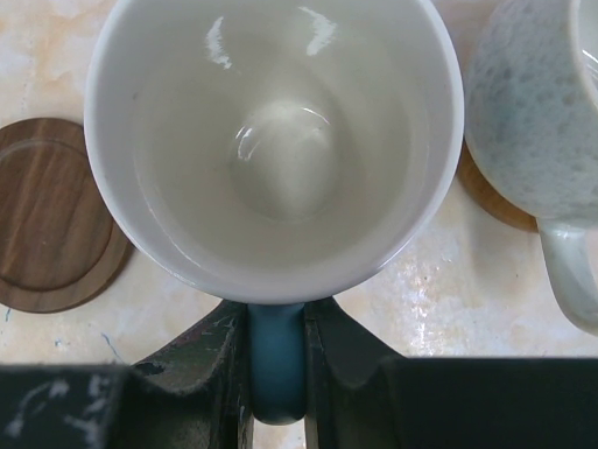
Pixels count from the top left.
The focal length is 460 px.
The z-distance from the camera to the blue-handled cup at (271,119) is one hundred forty-eight millimetres.
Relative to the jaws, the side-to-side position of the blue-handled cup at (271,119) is three millimetres to the left.
